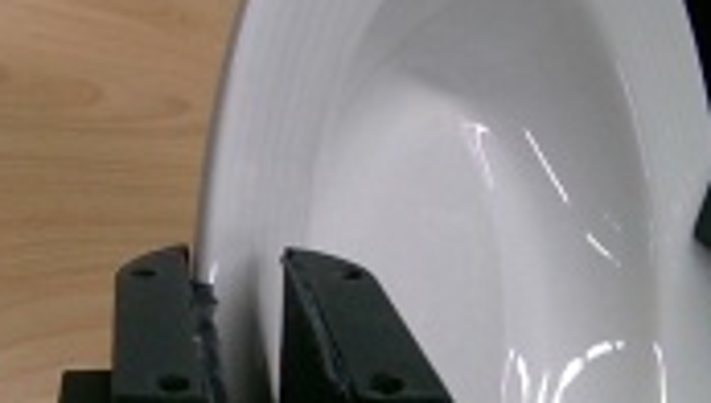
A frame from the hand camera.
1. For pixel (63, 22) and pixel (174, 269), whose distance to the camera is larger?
pixel (63, 22)
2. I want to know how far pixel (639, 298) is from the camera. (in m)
0.245
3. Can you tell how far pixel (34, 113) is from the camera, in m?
0.290
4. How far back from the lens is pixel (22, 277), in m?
0.235
